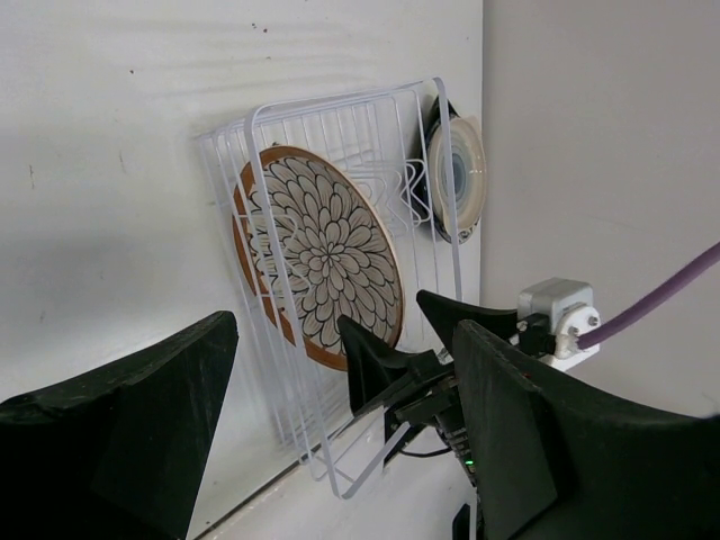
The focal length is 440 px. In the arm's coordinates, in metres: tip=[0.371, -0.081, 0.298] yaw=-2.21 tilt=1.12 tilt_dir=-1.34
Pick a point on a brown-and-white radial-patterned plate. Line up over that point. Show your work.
Brown-and-white radial-patterned plate: at (341, 261)
Spot straight below the gripper: (45, 266)
Error right in the image: about 0.186 m
Error up in the image: about -0.002 m
Image right, in the arm's axes = (cos(yaw), sin(yaw)) = (cos(-2.21), sin(-2.21)) = (-0.597, -0.803)
Image up, in the arm's axes = (-sin(yaw), cos(yaw)) = (0.803, -0.597)
Move = error right * image right + error up * image up = 0.186 * (-0.597, -0.803) + (-0.002) * (0.803, -0.597) = (-0.113, -0.148) m
Target = tip + move = (0.371, -0.081) + (-0.113, -0.148) = (0.258, -0.229) m
Distance to move = sqrt((-0.113)^2 + (-0.148)^2) = 0.186 m
Lined up before the move (within 0.02 m)? 0.186 >= 0.02, so no
